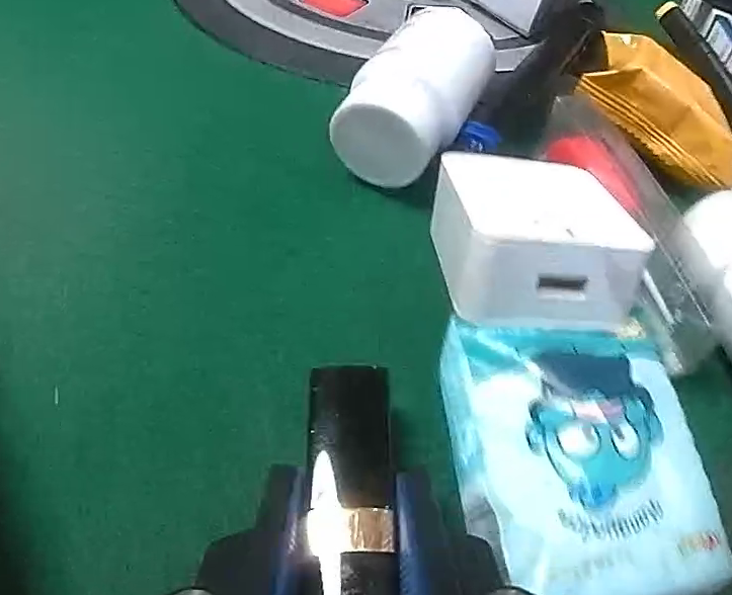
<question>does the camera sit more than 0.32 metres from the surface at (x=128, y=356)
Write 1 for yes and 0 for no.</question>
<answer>0</answer>
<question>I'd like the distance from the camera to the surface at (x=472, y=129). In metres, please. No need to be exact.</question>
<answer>Approx. 0.18 metres.</answer>
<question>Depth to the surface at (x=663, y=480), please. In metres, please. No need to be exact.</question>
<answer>Approx. 0.12 metres.</answer>
